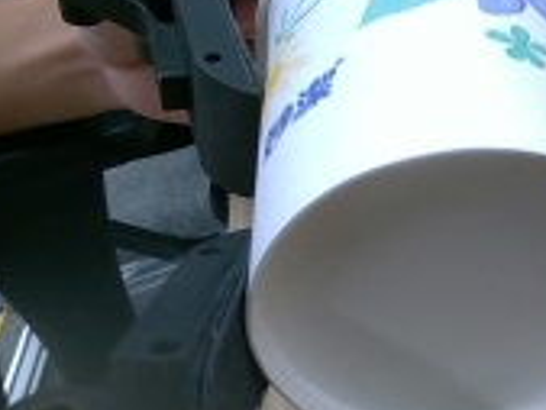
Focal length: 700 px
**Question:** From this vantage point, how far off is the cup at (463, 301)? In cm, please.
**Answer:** About 7.7 cm.

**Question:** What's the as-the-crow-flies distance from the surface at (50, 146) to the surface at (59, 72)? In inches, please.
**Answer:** About 1.6 in.

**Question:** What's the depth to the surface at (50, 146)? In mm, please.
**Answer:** About 384 mm.

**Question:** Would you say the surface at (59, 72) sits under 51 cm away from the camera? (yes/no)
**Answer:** Yes.

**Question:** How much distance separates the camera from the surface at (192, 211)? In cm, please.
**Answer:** About 161.6 cm.

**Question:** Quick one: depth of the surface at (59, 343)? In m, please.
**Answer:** About 0.483 m.

